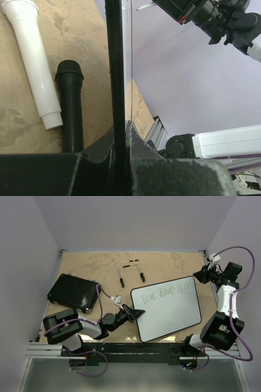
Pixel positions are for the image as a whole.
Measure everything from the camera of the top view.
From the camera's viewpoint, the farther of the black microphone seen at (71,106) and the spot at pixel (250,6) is the spot at pixel (250,6).
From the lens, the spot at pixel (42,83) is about 24 cm away.
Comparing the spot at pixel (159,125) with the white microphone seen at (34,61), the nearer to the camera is the white microphone seen at (34,61).
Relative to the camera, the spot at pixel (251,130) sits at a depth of 32 cm.
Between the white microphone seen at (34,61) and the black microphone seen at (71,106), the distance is 9 cm.
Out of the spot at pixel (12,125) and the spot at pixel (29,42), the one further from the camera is the spot at pixel (29,42).
